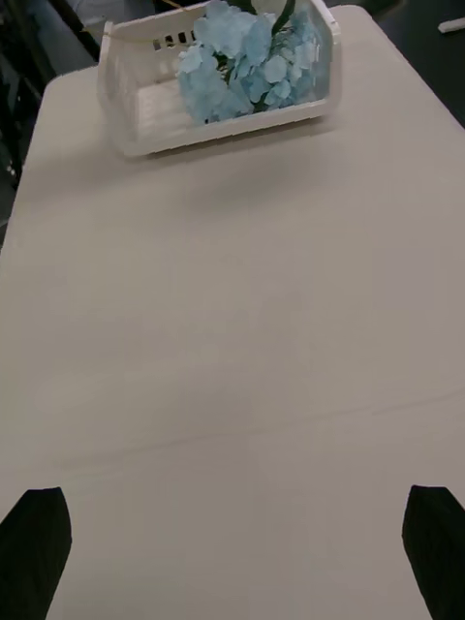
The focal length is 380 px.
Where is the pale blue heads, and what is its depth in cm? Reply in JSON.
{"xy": [246, 58], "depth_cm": 56.8}
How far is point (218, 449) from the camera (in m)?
0.37
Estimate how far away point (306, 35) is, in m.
0.58
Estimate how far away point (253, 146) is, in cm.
62.5
